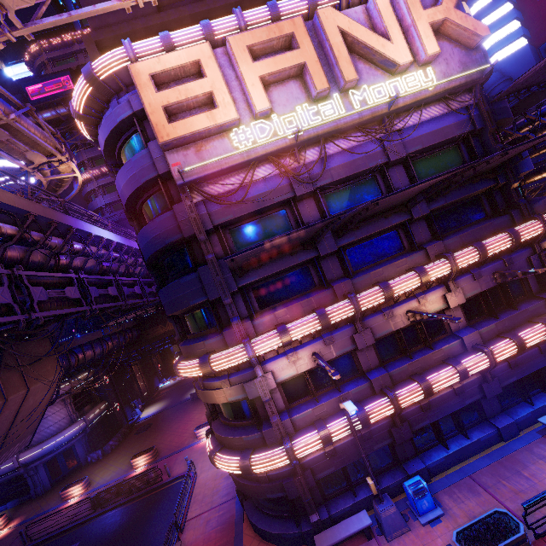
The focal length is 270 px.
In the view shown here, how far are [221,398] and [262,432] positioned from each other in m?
2.33

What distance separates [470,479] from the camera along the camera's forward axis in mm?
12094

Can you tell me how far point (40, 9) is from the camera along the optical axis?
34.7 feet

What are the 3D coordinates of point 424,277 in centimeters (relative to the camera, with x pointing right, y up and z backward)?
(681, -21, -1228)

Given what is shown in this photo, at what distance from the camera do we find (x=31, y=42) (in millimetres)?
73688

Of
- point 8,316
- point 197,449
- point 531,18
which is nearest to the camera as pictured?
point 8,316

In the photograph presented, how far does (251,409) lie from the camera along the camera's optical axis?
12.3 metres

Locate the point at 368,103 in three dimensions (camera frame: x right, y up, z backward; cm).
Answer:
(430, 758, -1222)

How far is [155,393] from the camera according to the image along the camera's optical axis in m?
46.0

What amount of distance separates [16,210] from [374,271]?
16356 millimetres

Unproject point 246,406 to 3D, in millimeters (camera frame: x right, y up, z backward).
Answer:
(-1284, -6381, -13047)

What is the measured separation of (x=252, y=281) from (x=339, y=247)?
14.7 feet

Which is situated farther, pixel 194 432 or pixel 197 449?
pixel 194 432

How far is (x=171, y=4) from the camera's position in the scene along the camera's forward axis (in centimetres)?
1478

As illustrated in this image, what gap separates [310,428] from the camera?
12164mm

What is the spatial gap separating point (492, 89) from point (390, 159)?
124 feet

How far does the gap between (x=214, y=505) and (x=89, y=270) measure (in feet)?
58.1

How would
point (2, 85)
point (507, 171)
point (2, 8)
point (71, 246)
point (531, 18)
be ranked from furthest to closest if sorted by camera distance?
point (2, 85)
point (531, 18)
point (71, 246)
point (507, 171)
point (2, 8)

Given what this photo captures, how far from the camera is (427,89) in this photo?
12578 millimetres

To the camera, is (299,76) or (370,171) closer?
(299,76)

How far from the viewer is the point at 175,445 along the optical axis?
26078 mm

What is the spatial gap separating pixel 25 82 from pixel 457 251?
52.8m

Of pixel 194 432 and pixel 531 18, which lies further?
pixel 531 18
